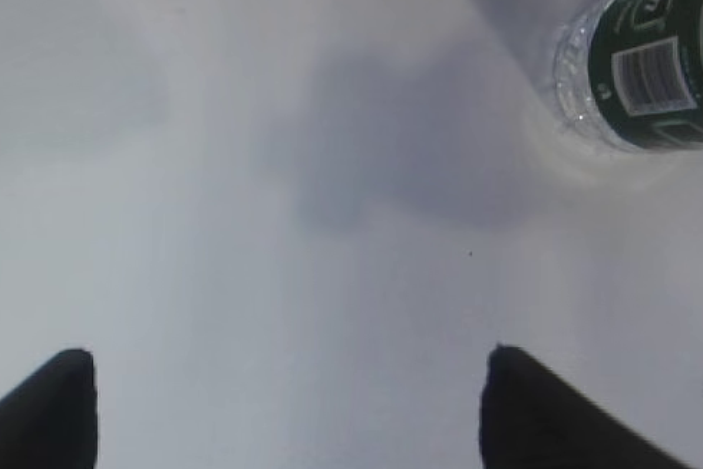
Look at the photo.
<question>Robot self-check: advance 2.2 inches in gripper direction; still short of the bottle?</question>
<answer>yes</answer>
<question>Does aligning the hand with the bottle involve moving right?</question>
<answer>yes</answer>
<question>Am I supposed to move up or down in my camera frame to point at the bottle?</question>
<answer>up</answer>
